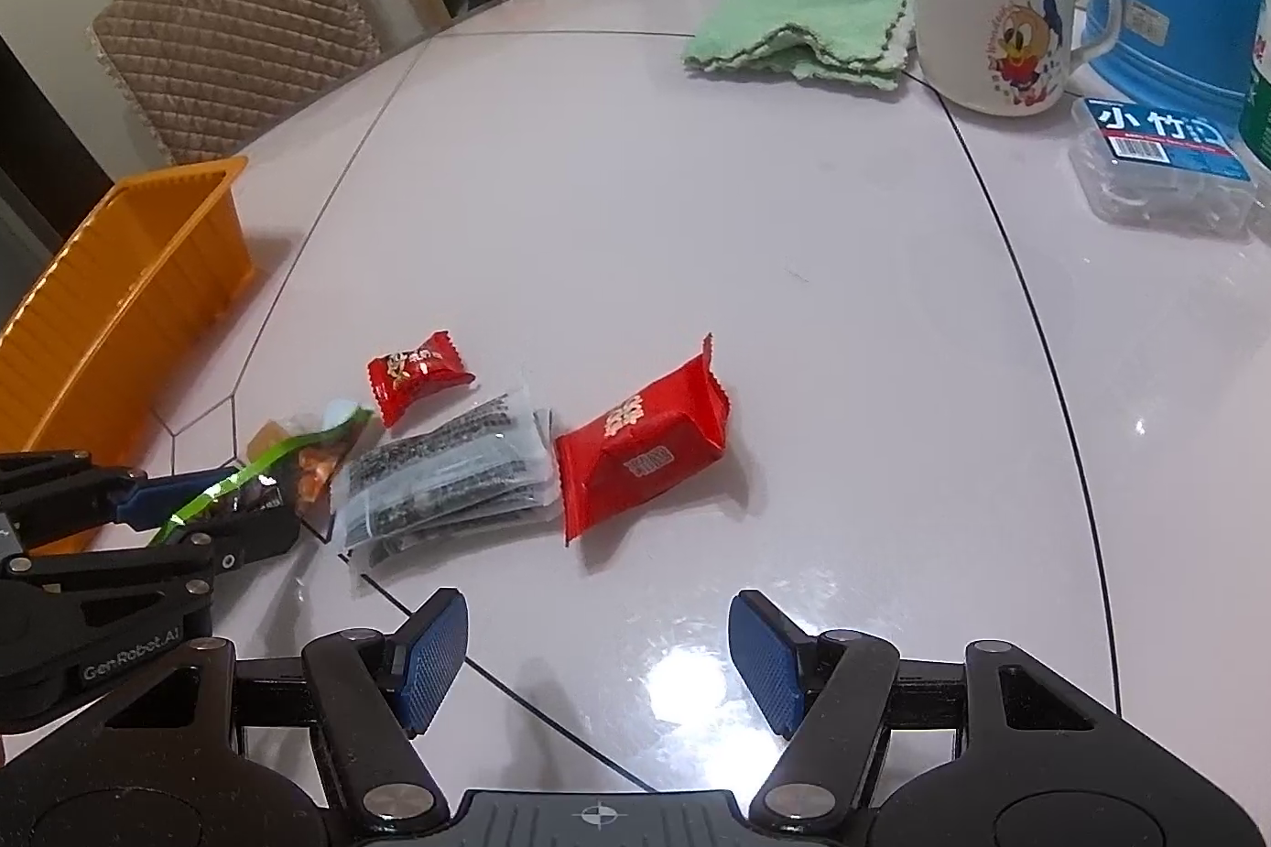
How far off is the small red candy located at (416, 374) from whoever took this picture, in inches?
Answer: 10.2 inches
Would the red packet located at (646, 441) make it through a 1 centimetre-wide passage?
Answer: nope
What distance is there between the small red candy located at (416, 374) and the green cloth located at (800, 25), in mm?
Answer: 262 millimetres
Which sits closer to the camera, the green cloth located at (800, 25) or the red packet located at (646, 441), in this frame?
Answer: the red packet
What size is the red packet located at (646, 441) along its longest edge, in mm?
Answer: 60 millimetres
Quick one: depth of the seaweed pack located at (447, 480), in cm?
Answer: 21.8 centimetres
